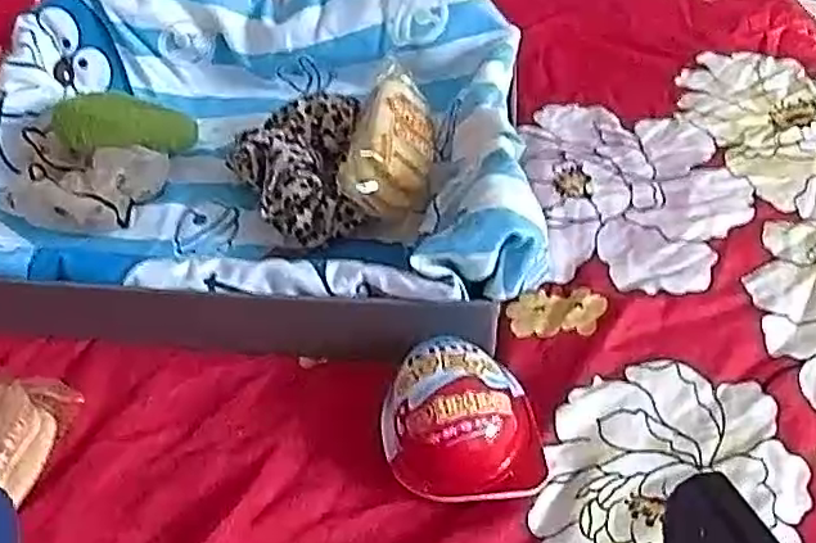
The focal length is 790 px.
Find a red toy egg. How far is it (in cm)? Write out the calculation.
Pixel: (456, 415)
Opposite edges: (454, 337), (466, 501)
Apparent span = √((466 - 454)² + (501 - 337)²) = 164 px
Physical span ≈ 5.8 cm
Depth = focal length × physical span / apparent span = 790 × 5.8 / 164 = 27.9 cm
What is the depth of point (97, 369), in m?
0.34
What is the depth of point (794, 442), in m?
0.26
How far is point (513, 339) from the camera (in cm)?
32.0
